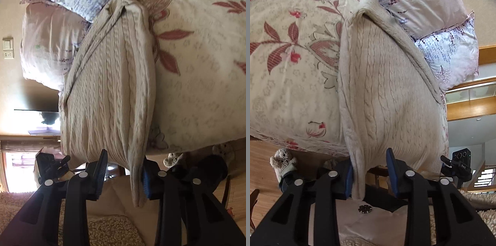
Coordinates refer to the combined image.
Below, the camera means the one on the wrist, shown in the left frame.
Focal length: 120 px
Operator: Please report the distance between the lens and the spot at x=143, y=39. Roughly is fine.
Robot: That's 10 centimeters.
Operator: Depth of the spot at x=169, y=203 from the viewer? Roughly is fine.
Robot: It's about 5 centimeters away.
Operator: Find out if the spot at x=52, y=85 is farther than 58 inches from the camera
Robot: no
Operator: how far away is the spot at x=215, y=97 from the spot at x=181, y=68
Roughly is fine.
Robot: Roughly 4 centimeters in a straight line.
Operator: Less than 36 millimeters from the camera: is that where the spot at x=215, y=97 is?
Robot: no
